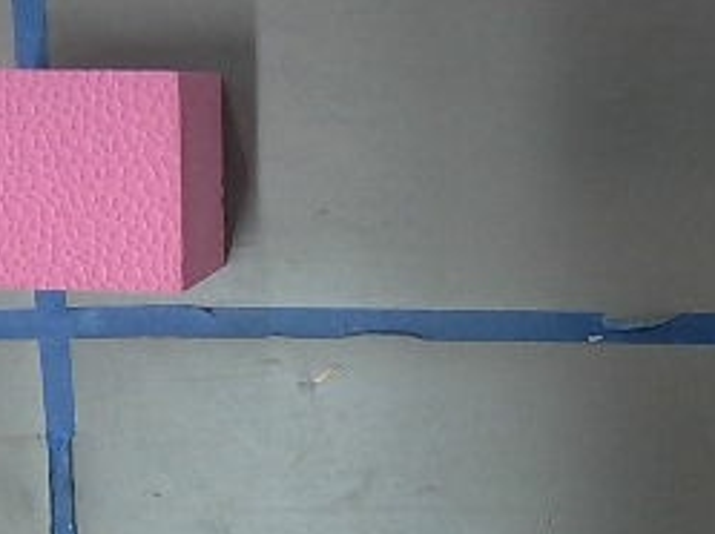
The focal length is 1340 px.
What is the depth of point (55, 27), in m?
0.407
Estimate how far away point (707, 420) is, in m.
0.426
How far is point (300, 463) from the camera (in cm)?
43.8
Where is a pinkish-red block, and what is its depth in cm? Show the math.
Location: (90, 167)
Endpoints: (90, 73), (90, 288)
Size in the image = 288 - 73 = 215 px
Actual size: about 5.7 cm
Depth = focal length * actual size / size in the image = 1340 * 5.7 / 215 = 35.5 cm
